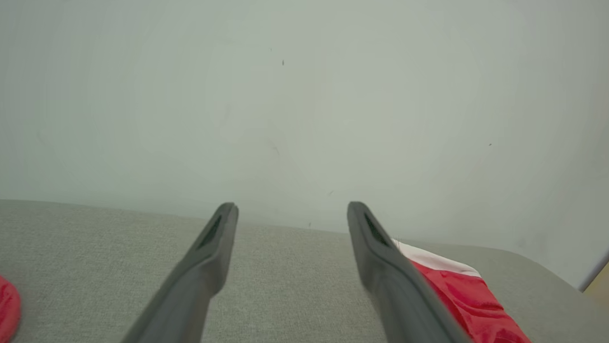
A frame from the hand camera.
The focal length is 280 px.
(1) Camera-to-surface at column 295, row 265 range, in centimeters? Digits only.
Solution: 33.4
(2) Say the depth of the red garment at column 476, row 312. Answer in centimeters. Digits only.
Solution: 28.9
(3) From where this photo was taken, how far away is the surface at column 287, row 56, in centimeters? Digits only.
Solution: 51.5
